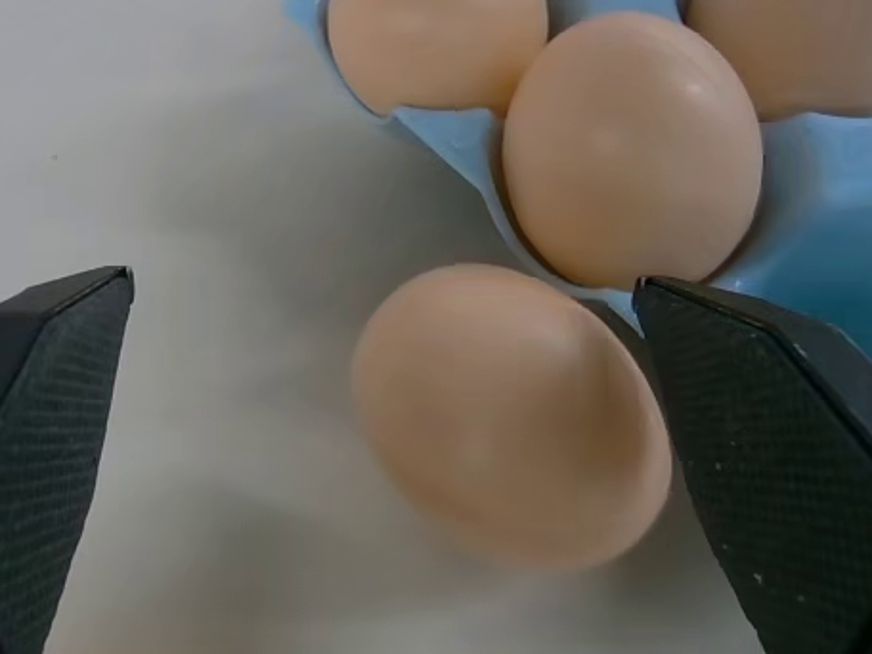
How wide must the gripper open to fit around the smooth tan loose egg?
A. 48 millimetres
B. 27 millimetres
A.
